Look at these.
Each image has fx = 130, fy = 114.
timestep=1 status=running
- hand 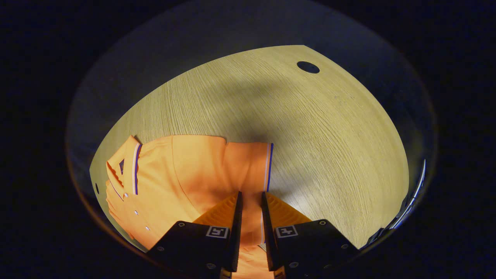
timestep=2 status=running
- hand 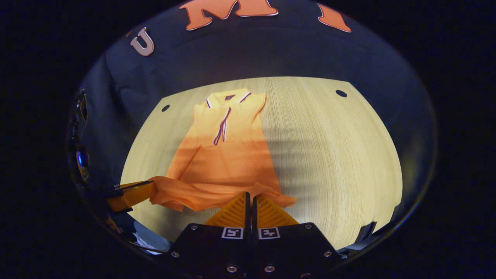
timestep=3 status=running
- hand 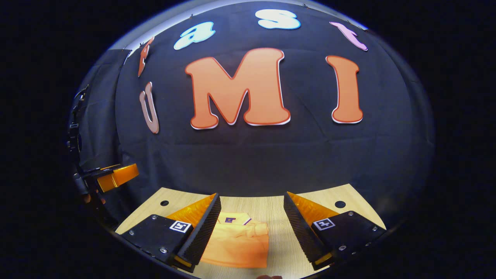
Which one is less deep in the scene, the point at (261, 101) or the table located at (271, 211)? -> The point at (261, 101)
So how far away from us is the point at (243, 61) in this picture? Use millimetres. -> 328 mm
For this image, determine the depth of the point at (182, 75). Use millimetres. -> 367 mm
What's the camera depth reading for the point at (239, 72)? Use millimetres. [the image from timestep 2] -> 496 mm
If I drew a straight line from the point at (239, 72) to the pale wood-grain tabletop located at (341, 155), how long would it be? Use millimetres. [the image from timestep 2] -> 553 mm
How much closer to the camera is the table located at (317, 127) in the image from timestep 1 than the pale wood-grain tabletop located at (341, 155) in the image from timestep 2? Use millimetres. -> 83 mm
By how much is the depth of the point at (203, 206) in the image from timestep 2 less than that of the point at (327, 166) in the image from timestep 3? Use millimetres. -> 287 mm
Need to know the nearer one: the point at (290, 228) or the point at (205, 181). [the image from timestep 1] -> The point at (290, 228)
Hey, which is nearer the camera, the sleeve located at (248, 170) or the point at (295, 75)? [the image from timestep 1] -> The sleeve located at (248, 170)
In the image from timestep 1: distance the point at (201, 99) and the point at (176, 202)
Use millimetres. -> 181 mm
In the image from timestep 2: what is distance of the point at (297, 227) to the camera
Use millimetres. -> 63 mm
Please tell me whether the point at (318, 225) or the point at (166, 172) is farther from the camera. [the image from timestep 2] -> The point at (166, 172)
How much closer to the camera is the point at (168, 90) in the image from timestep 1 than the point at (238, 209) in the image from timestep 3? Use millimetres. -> 266 mm
